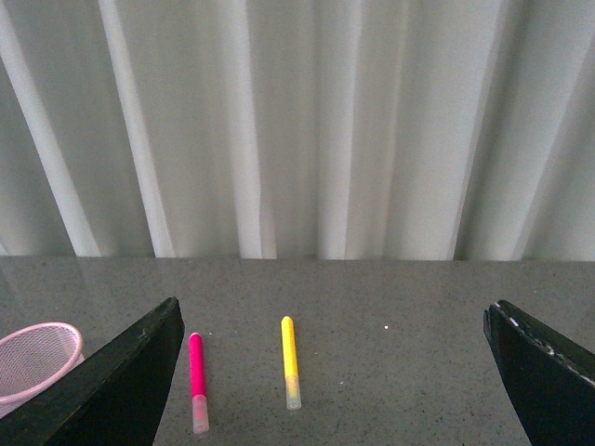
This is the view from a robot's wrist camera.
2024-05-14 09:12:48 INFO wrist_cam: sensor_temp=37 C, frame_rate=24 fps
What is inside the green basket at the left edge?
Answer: The basket is pink and white, not green.
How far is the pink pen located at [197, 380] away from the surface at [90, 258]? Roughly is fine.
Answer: Around 38 cm, point to point.
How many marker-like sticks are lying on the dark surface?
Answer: Two
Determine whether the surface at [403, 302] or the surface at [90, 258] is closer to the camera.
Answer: Going with the surface at [403, 302].
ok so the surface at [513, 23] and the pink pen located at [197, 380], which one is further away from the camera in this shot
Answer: That's the surface at [513, 23].
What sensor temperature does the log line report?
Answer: The log line reports a sensor temperature of 37 C.
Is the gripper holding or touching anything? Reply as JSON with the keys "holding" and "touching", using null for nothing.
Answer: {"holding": null, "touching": null}
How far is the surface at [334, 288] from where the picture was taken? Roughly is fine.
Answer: The surface at [334, 288] sits about 59 cm away.
